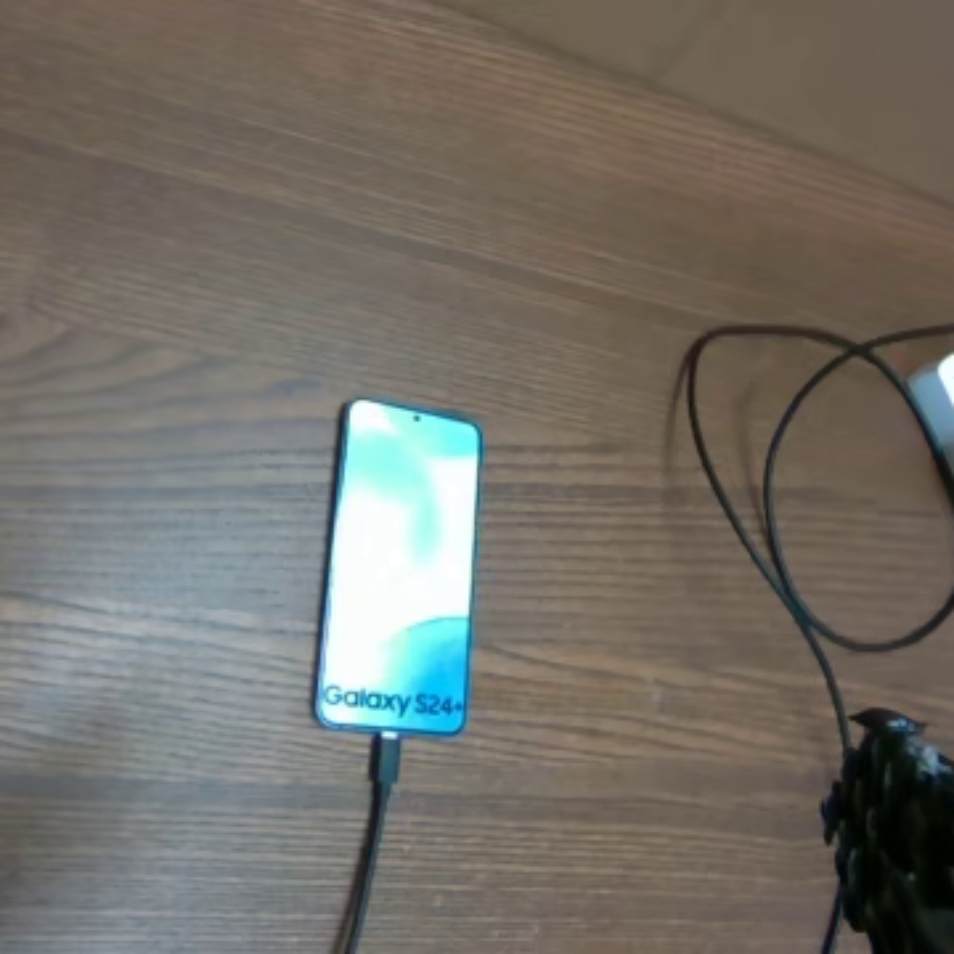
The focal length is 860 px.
Aligning the TCP with the phone @ [406, 494] requires a shift to the right.
The camera sees the phone @ [406, 494] at a depth of 0.43 m.
